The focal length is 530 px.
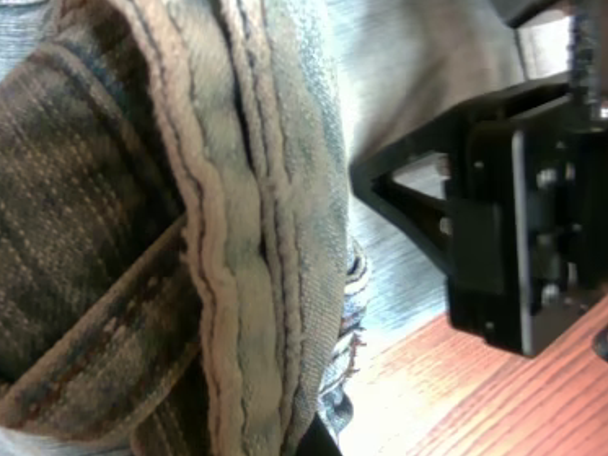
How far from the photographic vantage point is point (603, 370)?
31.5 cm

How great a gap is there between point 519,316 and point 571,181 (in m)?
0.039

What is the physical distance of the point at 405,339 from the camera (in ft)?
0.910

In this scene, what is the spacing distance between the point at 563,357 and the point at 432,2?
0.668ft

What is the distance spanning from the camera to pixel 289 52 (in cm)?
8.5

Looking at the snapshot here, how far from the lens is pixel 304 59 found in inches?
3.43

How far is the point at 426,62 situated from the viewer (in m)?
0.235

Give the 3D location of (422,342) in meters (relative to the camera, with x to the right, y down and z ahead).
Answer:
(0.061, 0.059, 0.280)

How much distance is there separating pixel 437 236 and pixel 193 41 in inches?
5.75

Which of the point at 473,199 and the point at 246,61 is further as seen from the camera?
the point at 473,199

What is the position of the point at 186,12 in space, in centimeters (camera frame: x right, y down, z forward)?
(-1.7, -3.1, 7.4)

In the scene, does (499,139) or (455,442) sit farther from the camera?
(455,442)

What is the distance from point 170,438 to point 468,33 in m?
0.224

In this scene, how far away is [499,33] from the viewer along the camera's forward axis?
9.71 inches

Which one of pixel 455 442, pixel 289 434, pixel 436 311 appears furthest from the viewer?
pixel 455 442

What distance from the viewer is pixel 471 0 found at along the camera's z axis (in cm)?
23.9

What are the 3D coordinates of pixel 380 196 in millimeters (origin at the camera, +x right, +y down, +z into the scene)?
(31, -13, 222)

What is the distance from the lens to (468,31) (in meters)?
0.240

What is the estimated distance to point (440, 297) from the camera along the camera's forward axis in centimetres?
27.5

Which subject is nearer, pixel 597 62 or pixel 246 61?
pixel 246 61

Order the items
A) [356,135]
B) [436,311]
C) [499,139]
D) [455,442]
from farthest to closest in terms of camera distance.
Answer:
1. [455,442]
2. [436,311]
3. [356,135]
4. [499,139]

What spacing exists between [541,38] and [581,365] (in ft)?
0.587
